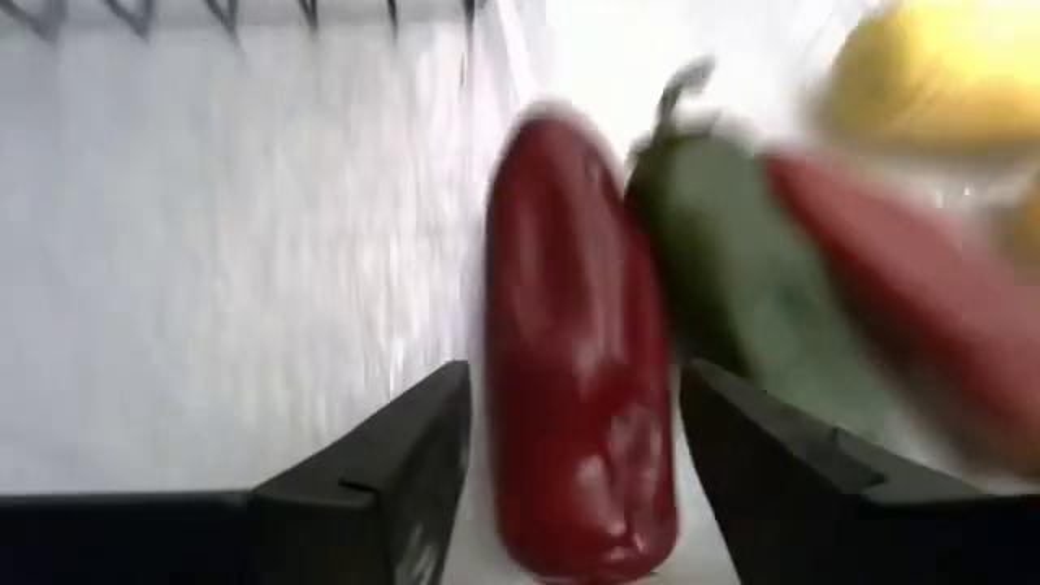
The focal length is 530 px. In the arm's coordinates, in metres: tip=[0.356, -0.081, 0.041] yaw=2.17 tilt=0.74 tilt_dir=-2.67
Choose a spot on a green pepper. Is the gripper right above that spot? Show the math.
Green pepper: pixel (732, 277)
Going straight down, the gripper lands at: (554, 404)
Gap right in the picture ~ 0.046 m
Gap up in the picture ~ 0.033 m
Picture right, in the arm's axes = (cos(yaw), sin(yaw)) = (cos(2.17), sin(2.17)) = (-0.564, 0.826)
Picture up, in the arm's axes = (-sin(yaw), cos(yaw)) = (-0.826, -0.564)
Move = gap right * picture right + gap up * picture up = 0.046 * (-0.564, 0.826) + 0.033 * (-0.826, -0.564) = (-0.053, 0.019) m
New position = tip + move = (0.356, -0.081) + (-0.053, 0.019) = (0.303, -0.062) m
Length of the move = sqrt((-0.053)**2 + 0.019**2) = 0.056 m
Lined up (within 0.02 m)? 0.056 >= 0.02, so no
